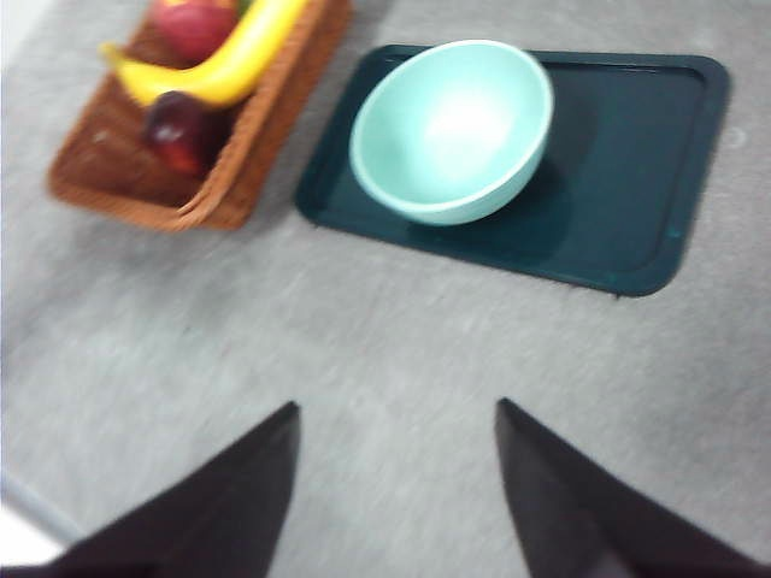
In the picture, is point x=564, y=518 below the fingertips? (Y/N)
Y
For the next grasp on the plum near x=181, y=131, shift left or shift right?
left
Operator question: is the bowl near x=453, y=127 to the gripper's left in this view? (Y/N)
N
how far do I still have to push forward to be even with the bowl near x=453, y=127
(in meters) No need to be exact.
about 0.28 meters
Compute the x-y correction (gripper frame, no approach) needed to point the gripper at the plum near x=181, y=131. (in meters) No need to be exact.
0.16 meters to the left and 0.03 meters up
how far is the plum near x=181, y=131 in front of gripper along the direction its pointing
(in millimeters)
about 310 millimeters
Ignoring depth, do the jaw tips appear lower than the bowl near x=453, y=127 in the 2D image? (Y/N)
Y
